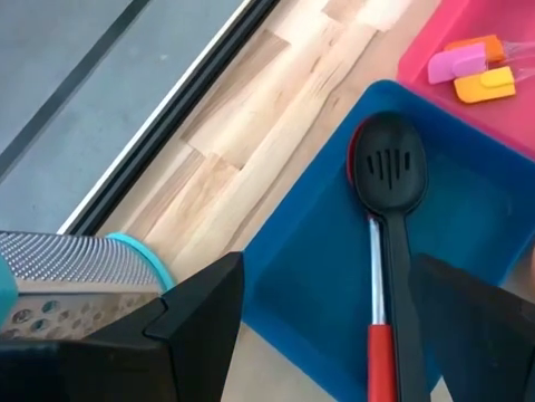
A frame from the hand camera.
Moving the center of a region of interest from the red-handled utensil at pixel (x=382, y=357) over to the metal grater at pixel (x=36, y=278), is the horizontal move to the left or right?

Left

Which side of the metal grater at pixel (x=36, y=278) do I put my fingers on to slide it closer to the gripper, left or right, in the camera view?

Left

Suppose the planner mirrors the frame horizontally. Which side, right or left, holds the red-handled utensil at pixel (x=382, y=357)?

Left

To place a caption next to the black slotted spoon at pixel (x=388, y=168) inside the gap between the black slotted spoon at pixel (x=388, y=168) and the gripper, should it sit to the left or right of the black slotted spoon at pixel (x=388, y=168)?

Left

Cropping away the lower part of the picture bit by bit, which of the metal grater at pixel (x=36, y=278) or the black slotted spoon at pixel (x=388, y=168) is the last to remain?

The black slotted spoon

